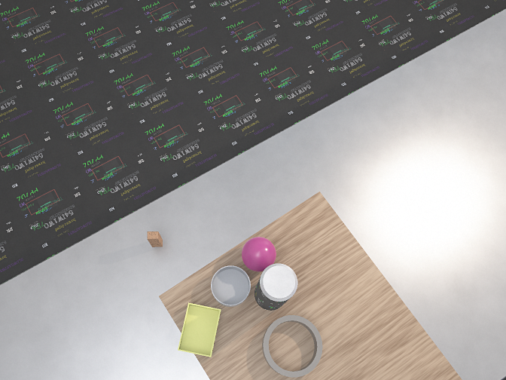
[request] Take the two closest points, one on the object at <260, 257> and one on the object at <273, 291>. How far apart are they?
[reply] ~1.0 centimeters.
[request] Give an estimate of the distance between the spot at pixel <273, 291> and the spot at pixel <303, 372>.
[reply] ~16.4 centimeters.
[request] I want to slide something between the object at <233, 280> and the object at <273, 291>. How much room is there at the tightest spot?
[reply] ~0.8 centimeters.
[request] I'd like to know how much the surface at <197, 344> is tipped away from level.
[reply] ~0 degrees.
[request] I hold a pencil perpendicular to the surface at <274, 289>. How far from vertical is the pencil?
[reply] ~0 degrees.
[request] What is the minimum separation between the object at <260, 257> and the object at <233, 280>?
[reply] ~0.8 centimeters.
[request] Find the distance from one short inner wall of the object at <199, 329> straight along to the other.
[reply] ~7.0 centimeters.
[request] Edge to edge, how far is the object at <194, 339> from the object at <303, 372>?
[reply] ~7.5 centimeters.
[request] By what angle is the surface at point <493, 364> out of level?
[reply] ~0 degrees.
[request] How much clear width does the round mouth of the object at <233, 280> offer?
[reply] ~6.1 centimeters.
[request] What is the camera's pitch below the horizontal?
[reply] ~70 degrees.
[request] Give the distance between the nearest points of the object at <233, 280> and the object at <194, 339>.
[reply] ~0.8 centimeters.
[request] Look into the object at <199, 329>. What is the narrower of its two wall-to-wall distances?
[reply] ~4.9 centimeters.
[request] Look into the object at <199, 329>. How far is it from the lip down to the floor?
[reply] ~1.6 centimeters.
